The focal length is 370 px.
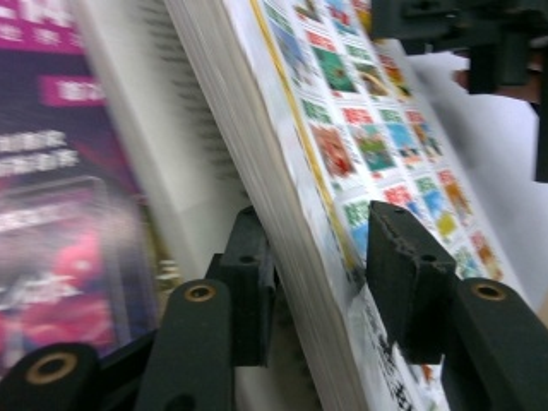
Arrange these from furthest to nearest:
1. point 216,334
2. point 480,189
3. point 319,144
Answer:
point 480,189, point 319,144, point 216,334

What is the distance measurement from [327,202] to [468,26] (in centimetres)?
14.9

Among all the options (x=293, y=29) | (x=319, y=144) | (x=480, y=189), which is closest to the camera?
(x=319, y=144)

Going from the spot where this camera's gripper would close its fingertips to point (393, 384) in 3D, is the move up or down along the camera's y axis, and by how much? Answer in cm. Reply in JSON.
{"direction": "down", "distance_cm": 3.8}

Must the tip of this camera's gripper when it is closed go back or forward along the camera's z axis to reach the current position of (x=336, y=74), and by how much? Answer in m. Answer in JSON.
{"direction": "forward", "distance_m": 0.049}

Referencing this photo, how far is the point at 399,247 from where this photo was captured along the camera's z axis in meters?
0.078

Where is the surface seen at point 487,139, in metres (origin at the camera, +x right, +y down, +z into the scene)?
(0.174, -0.054, 0.295)

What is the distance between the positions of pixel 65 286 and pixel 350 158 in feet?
0.316

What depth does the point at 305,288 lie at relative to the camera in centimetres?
9.1

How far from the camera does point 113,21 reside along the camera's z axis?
0.131 meters

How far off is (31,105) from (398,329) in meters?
0.113

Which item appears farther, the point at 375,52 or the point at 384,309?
the point at 375,52

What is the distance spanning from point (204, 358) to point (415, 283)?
0.137ft

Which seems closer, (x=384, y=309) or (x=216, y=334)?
(x=216, y=334)

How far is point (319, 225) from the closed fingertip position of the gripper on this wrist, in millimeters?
22

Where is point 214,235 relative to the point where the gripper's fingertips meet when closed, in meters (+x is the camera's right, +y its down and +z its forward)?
(-0.033, 0.002, 0.003)

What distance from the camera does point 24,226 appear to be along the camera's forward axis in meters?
0.096

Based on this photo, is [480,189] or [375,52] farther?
[480,189]

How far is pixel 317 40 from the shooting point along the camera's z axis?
16.1 cm

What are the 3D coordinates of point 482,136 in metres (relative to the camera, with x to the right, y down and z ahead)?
(0.168, -0.056, 0.291)

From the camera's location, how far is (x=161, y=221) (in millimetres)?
115

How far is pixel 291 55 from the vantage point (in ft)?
0.419

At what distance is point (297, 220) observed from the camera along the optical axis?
0.291 feet

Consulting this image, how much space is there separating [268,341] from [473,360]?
0.135ft

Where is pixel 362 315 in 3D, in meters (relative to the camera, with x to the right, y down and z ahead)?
(0.022, 0.028, 0.093)

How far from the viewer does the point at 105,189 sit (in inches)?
4.31

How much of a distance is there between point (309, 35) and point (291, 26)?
17 mm
